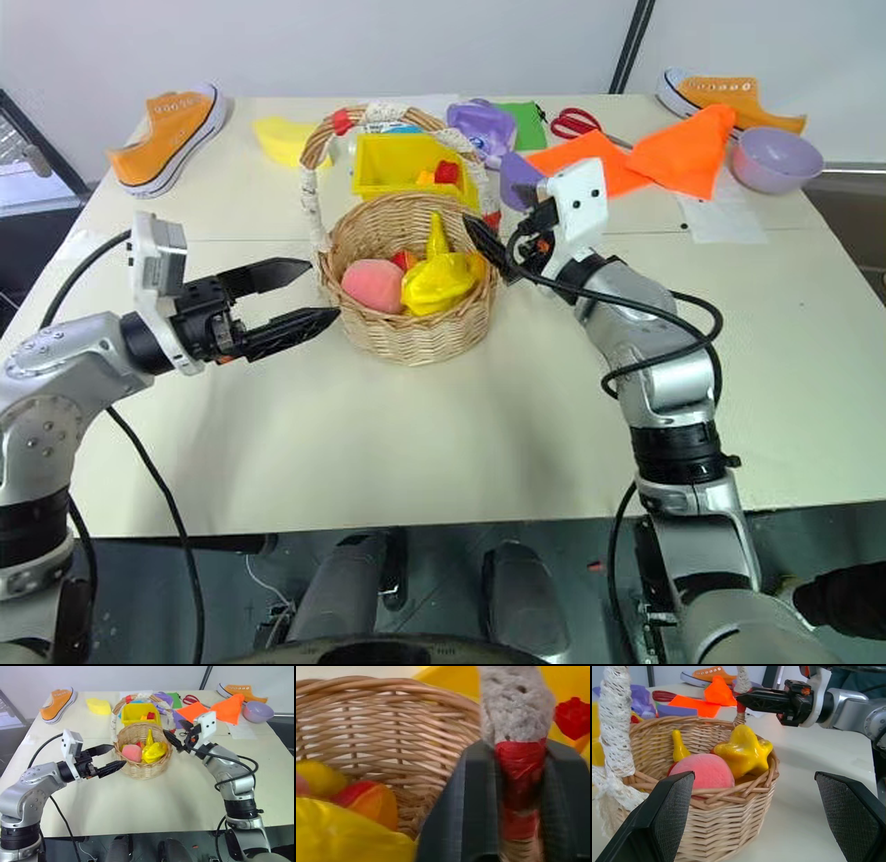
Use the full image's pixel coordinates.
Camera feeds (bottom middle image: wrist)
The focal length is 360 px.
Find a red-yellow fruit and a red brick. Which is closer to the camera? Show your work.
Red-yellow fruit: pixel (369, 801), depth ≈ 20.5 cm
Red brick: pixel (577, 716), depth ≈ 32.4 cm
Compare the depths: 20.5 < 32.4
Closer to the camera: red-yellow fruit
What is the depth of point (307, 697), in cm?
22.7
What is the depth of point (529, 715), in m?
0.080
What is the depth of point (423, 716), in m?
0.233
